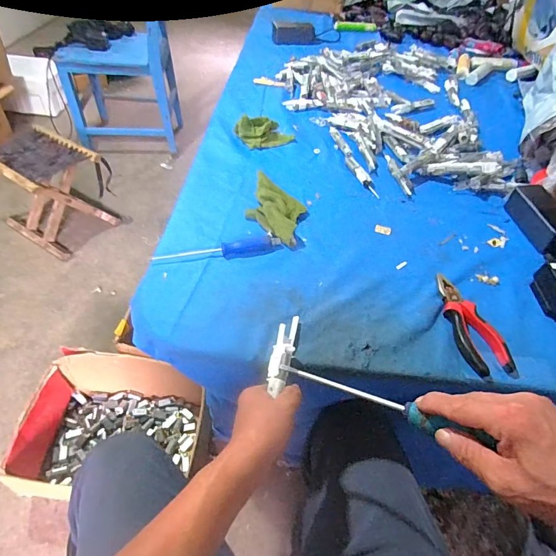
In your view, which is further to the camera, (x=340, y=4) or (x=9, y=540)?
(x=340, y=4)

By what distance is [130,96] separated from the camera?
2157 millimetres

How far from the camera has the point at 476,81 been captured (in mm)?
1078

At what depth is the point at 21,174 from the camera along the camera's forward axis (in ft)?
3.874

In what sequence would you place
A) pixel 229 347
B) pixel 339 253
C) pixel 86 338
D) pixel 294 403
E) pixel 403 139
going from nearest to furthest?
pixel 294 403, pixel 229 347, pixel 339 253, pixel 403 139, pixel 86 338

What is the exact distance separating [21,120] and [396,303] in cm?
224.0

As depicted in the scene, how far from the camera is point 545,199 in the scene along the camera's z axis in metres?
0.650

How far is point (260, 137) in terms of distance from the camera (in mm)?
781

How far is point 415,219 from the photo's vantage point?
0.660 m

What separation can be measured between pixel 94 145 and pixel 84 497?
66.97 inches

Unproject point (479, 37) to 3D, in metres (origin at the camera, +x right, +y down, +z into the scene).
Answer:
(0.663, -0.792, 1.270)

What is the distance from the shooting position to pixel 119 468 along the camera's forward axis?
515 millimetres

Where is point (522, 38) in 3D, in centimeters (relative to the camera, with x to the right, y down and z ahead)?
(74.1, -72.6, 116.8)

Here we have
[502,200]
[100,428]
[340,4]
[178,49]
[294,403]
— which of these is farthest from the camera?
[178,49]

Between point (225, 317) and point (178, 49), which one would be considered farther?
point (178, 49)

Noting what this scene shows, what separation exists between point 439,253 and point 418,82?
0.681 metres

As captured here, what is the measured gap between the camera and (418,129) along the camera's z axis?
85.6 centimetres

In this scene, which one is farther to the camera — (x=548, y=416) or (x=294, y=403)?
(x=294, y=403)

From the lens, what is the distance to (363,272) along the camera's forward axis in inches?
22.66

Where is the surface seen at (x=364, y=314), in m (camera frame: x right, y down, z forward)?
(0.116, 0.050, 0.518)

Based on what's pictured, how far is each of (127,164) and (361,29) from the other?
1113 millimetres

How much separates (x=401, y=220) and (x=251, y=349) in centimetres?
35.2

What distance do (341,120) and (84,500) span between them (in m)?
0.846
